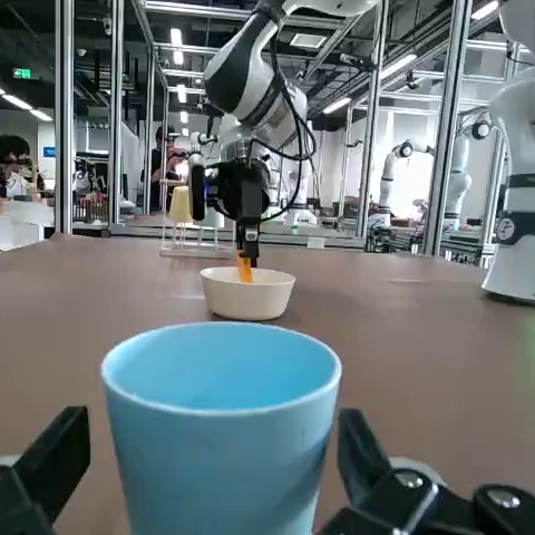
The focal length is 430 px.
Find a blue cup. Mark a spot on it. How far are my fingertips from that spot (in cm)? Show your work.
Where the fingertips would meet: pixel (216, 414), depth ~ 15.6 cm
Blue cup: pixel (241, 440), depth ~ 10.8 cm
Forward = object depth - fingertip depth = 10.8 - 15.6 = -4.8 cm
Right of the fingertips ~ 0.9 cm
Down from the fingertips ~ -0.9 cm
Distance = sqrt(forward**2 + right**2 + down**2) = sqrt((-4.8)**2 + 0.9**2 + (-0.9)**2) = 5.0 cm
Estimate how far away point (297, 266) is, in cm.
95.8
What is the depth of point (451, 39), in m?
1.316
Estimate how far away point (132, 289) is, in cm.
63.2
